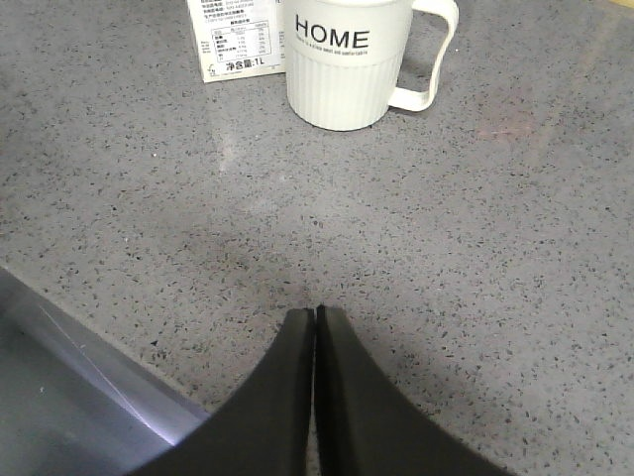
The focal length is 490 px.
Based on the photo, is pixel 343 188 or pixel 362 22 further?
pixel 343 188

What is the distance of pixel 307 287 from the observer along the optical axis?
10.29 inches

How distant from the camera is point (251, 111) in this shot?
0.35m

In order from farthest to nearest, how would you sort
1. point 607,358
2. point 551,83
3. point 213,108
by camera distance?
1. point 551,83
2. point 213,108
3. point 607,358

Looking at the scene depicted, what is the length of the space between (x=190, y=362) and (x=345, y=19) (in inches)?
7.82

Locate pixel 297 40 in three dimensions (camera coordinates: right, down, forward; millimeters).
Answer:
(-10, -112, 295)

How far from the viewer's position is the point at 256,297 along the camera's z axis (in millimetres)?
256

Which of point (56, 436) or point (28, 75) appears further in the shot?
point (28, 75)

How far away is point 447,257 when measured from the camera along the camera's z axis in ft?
0.91

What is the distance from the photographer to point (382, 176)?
1.030 ft

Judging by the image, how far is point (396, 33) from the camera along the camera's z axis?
0.29 metres

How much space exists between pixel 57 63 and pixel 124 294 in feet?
0.69

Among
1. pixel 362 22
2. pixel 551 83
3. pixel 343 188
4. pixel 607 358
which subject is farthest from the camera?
pixel 551 83

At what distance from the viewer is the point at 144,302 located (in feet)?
0.83

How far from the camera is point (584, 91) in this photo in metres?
0.38

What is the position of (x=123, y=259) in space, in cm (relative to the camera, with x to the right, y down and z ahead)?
(-10.4, 1.8, 26.8)

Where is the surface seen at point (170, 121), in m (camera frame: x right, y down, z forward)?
(-0.098, -0.072, 0.337)

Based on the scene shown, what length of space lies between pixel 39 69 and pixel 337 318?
351 mm

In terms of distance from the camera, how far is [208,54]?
340mm

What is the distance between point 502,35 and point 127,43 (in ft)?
1.01

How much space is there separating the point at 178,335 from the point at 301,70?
17.8cm

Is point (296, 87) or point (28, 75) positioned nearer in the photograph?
point (296, 87)

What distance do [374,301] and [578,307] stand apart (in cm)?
10.8
